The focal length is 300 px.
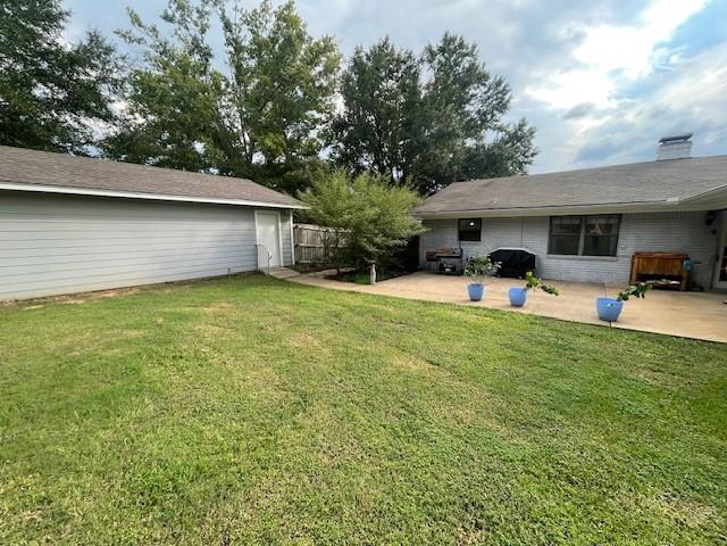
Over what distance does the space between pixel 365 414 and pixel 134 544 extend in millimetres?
1547

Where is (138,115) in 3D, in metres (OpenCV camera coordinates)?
(-11.43, -7.97, 15.39)

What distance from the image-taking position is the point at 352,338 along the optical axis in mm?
4312

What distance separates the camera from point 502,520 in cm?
161

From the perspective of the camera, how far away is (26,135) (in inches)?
491

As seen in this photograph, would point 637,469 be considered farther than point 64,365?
No

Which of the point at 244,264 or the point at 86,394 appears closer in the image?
the point at 86,394

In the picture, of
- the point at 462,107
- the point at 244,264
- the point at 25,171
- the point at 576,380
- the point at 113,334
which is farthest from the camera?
the point at 462,107

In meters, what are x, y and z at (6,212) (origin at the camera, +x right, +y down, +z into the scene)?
(-7.03, -1.20, 5.98)

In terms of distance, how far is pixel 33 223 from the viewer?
627cm

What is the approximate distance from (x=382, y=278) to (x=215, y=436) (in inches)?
297

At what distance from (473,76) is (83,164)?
1915cm

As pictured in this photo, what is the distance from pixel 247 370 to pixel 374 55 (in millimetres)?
19073

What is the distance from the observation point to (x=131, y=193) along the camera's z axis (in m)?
7.16

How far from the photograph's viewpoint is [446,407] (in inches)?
104

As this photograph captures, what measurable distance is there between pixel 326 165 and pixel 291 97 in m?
3.85

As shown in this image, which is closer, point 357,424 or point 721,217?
point 357,424

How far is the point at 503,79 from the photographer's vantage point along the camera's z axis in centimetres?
1895

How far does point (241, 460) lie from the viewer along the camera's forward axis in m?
2.02

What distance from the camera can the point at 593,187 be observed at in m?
9.09

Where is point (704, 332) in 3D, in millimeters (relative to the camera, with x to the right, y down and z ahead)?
(4890, 854, 4352)

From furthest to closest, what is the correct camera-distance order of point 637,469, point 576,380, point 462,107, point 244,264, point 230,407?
point 462,107
point 244,264
point 576,380
point 230,407
point 637,469

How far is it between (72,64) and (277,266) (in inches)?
535
